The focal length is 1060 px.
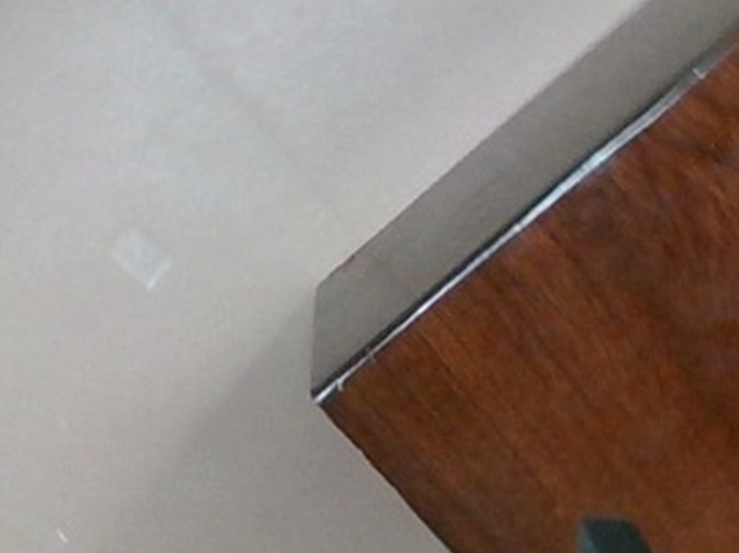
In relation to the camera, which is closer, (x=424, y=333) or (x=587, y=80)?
(x=424, y=333)

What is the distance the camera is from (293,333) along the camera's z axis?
566 millimetres

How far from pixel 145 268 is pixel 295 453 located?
129 mm

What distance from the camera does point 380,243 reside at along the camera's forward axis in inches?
20.72

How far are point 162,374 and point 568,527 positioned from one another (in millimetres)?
267

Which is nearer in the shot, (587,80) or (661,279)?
(661,279)

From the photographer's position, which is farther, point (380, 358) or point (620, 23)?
point (620, 23)

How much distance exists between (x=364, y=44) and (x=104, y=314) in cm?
19.8

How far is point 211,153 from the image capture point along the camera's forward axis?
54.9 centimetres

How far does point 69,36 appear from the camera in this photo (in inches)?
21.10

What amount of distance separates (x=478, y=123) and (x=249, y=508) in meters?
0.241

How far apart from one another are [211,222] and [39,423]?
14.7cm

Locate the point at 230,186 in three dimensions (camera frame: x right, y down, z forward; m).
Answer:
(-0.074, -0.048, 0.552)

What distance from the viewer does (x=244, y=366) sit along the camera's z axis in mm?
568

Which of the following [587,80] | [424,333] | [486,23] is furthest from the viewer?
[486,23]

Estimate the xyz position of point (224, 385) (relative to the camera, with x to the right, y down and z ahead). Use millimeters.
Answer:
(-79, 58, 569)

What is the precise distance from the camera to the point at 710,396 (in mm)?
365

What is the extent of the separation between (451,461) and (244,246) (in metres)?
0.228

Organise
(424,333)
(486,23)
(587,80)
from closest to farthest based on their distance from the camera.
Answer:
(424,333), (587,80), (486,23)

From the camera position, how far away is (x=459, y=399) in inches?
14.25

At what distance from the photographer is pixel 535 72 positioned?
0.550 meters

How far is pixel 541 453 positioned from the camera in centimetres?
36.6

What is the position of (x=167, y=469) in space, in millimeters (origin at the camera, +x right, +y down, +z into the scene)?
(-111, 106, 575)
